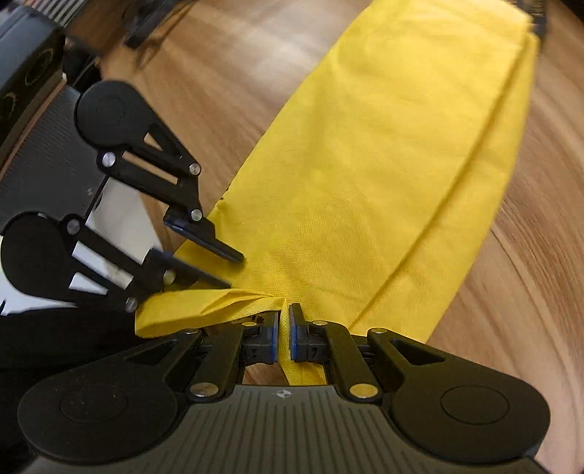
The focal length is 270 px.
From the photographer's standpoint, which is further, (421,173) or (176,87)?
(176,87)

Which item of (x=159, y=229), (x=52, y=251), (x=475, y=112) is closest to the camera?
(x=52, y=251)

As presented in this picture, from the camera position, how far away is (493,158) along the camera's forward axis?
0.452 ft

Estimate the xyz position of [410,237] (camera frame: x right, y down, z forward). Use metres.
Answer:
(0.071, -0.003, 0.145)

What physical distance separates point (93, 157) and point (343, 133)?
0.501 feet

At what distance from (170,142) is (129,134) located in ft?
0.09

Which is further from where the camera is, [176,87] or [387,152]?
[176,87]

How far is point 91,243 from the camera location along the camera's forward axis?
0.373ft

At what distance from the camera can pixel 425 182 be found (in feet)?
0.49

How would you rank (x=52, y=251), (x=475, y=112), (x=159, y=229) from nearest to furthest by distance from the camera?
(x=52, y=251), (x=475, y=112), (x=159, y=229)

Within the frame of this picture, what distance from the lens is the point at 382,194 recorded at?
0.503 ft

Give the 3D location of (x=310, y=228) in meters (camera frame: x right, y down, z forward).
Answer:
(0.016, -0.010, 0.172)

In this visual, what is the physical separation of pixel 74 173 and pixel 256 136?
15.6 cm

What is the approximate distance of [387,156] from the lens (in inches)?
6.27

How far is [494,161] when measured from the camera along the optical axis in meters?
0.14

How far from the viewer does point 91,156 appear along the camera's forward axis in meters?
0.10

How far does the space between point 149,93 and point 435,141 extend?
1.179ft

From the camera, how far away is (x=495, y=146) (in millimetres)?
137

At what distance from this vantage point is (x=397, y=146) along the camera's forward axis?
6.23 inches

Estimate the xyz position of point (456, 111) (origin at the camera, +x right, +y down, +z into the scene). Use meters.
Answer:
(0.118, -0.092, 0.145)

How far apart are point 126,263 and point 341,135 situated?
0.514ft

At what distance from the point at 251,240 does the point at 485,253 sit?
0.16m

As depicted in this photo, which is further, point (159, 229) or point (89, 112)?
point (159, 229)
